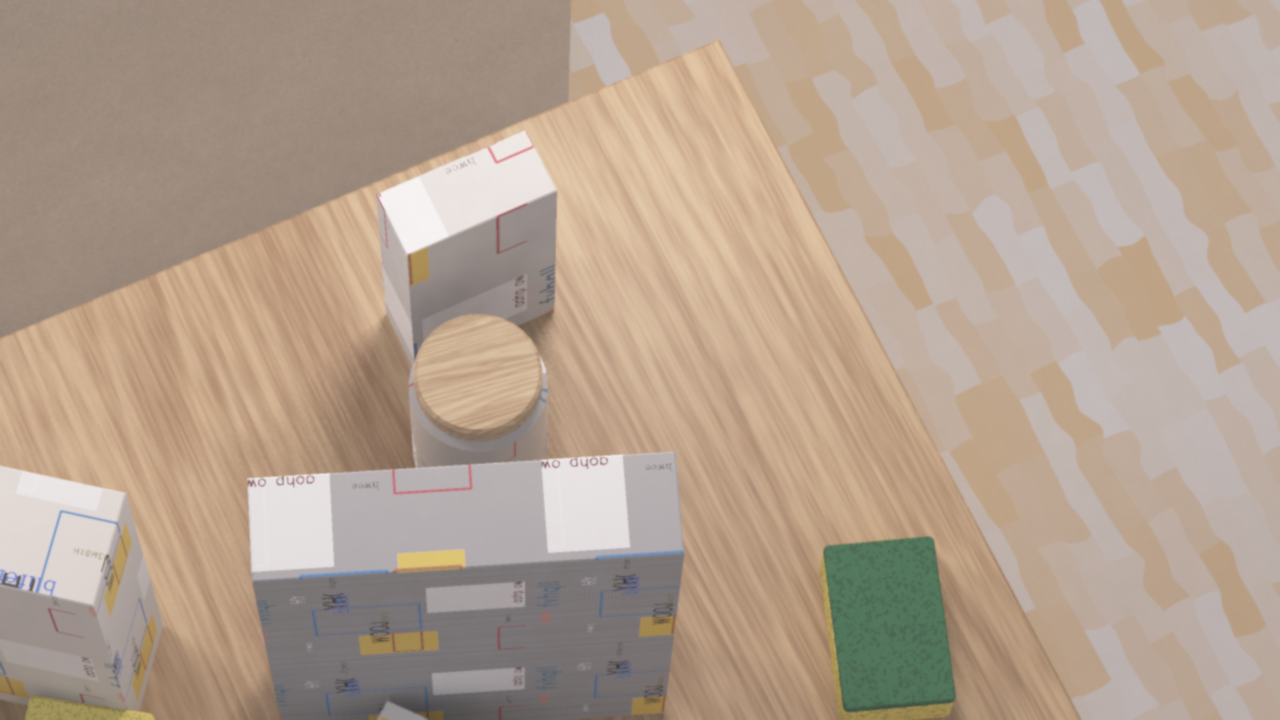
point (480, 132) depth estimate: 2.74 m
Distance (the jar at (478, 395), the box at (471, 588)): 0.18 m
which farther the box at (471, 588) vs point (716, 127): point (716, 127)
